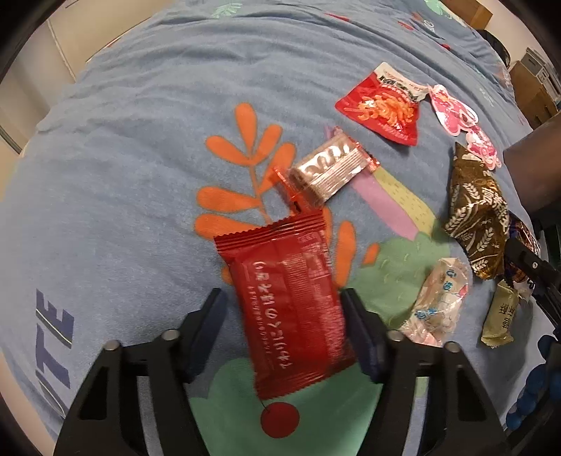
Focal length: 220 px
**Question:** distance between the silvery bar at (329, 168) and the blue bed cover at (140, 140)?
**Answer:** ~13 cm

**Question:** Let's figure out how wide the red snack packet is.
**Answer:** ~4 cm

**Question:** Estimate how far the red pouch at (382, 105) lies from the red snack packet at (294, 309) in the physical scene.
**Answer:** ~16 cm

